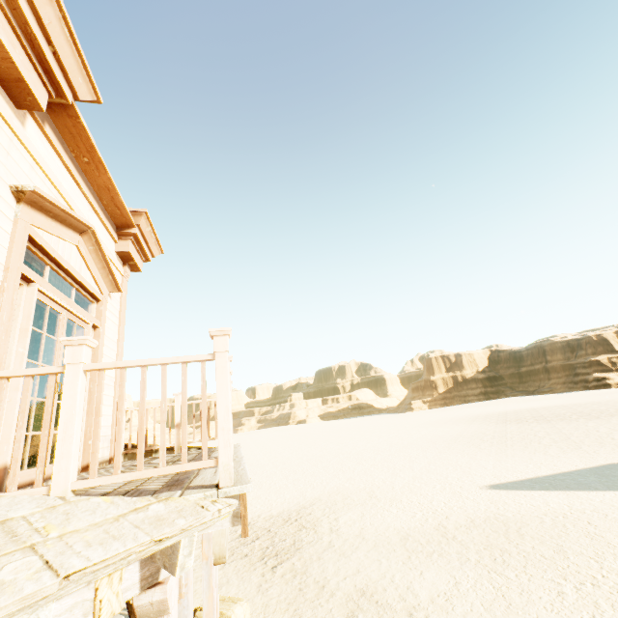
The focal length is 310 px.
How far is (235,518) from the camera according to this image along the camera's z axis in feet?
6.30

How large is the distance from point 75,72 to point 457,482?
17.5 metres

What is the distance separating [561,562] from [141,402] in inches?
377

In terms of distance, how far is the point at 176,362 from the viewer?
7.20ft

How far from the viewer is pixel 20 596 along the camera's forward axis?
1.04 meters

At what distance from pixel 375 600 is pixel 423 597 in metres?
0.98

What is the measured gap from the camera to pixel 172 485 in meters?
2.33

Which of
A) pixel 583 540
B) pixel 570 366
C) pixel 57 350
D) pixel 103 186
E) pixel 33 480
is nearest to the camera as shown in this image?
pixel 33 480

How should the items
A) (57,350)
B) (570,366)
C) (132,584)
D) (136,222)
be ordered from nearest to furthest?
(132,584) → (57,350) → (136,222) → (570,366)

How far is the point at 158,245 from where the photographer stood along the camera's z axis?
23.3 ft

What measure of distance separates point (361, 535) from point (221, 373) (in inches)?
403

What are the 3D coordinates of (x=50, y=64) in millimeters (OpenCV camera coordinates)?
(-2663, -2524, 3186)

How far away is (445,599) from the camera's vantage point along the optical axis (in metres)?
6.12

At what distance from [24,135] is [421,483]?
17309 mm

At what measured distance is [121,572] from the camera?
1529 millimetres

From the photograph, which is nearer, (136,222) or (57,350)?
(57,350)

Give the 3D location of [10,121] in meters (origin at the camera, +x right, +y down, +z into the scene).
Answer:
(-2.99, -1.88, 3.09)

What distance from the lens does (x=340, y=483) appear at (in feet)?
55.1

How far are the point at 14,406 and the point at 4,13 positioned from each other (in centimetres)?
356

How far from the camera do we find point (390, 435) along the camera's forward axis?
3759 cm

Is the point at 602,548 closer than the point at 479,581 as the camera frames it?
No

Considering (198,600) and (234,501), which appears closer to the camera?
(234,501)

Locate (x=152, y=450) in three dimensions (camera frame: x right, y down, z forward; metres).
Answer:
(-2.92, 2.63, 5.75)
